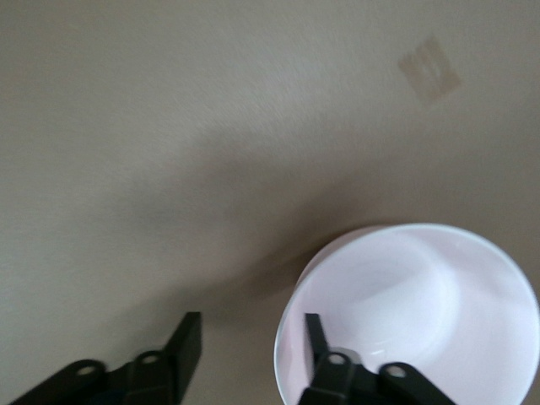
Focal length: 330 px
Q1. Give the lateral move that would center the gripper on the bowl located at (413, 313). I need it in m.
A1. right: 0.090 m

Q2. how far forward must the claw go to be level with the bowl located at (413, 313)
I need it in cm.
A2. 2.0 cm

